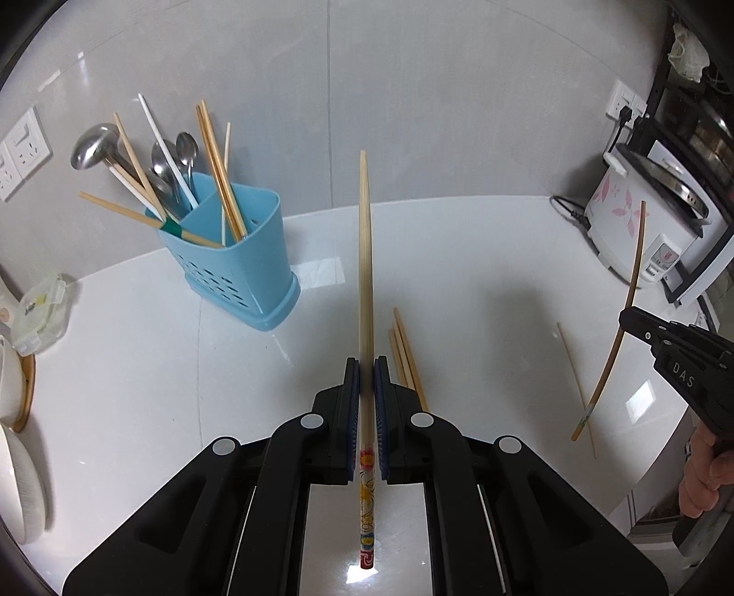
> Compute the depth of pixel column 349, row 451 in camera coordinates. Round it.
Somewhere near 7 cm.
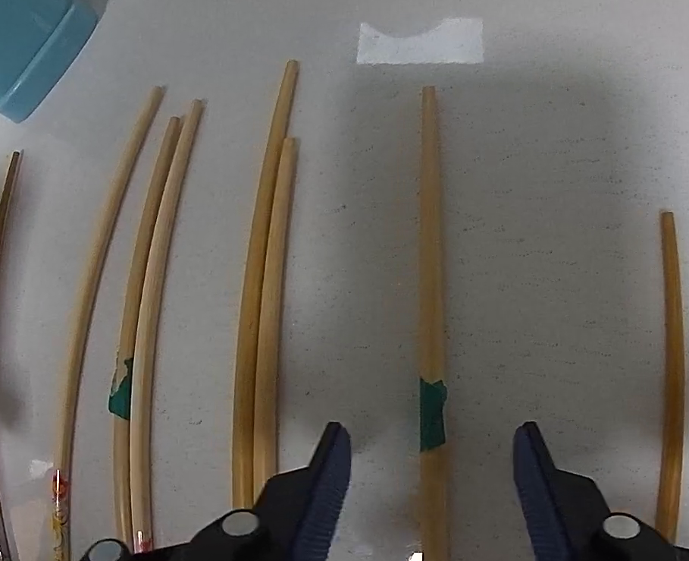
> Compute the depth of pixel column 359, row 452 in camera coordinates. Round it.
Somewhere near 13 cm.
